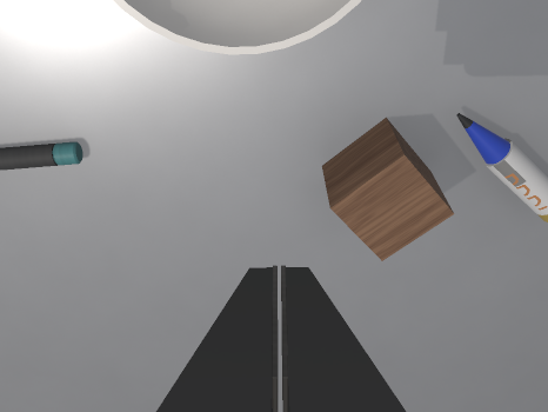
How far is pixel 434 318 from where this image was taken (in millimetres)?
351

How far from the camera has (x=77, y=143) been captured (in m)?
0.276

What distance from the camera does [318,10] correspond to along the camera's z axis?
0.214 metres

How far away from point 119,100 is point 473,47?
172 millimetres

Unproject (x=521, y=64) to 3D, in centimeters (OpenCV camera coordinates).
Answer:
(12.0, -6.8, 26.3)

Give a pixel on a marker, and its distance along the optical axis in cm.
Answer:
(519, 172), 27.5 cm

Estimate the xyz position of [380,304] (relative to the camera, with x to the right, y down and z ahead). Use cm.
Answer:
(6.6, 6.1, 34.4)

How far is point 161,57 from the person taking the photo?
25.8 cm

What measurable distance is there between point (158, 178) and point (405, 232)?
0.131 meters

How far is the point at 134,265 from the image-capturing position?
0.324 m

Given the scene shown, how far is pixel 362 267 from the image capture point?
0.328 metres

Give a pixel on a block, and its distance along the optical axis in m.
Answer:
(383, 191), 0.251 m

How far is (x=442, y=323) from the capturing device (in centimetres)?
35.3

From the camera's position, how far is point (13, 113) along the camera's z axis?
272 mm
